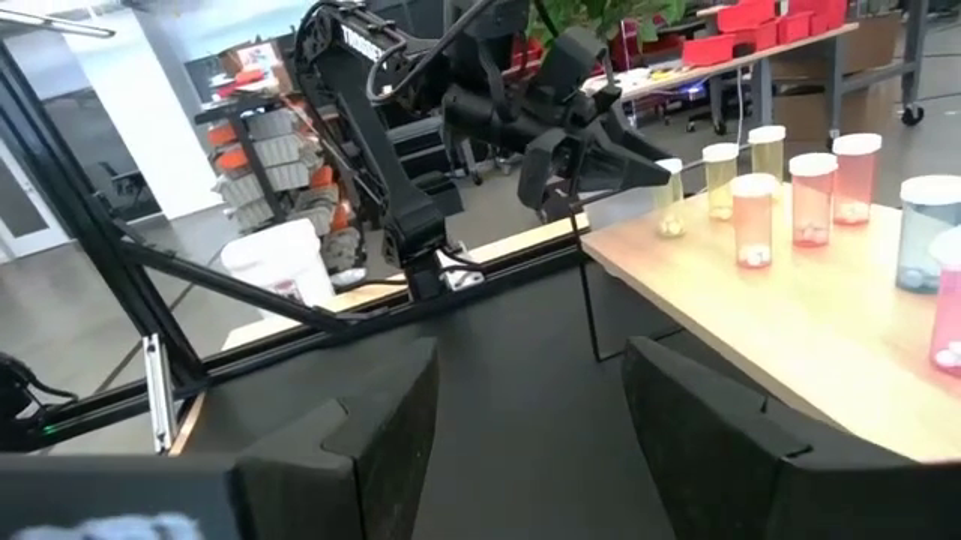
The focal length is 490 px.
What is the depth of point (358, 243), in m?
3.238
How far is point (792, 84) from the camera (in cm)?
313.8
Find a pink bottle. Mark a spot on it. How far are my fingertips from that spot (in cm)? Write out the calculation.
Where the fingertips would meet: pixel (529, 356), depth ≈ 10.9 cm
Pink bottle: pixel (856, 147), depth ≈ 33.6 cm
Forward = object depth - fingertip depth = 33.6 - 10.9 = 22.7 cm
Right of the fingertips ≈ 25.1 cm
Down from the fingertips ≈ -10.6 cm
Straight-line distance = √(forward² + right² + down²) = √(22.7² + 25.1² + (-10.6)²) = 35.5 cm
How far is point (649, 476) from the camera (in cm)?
38.4
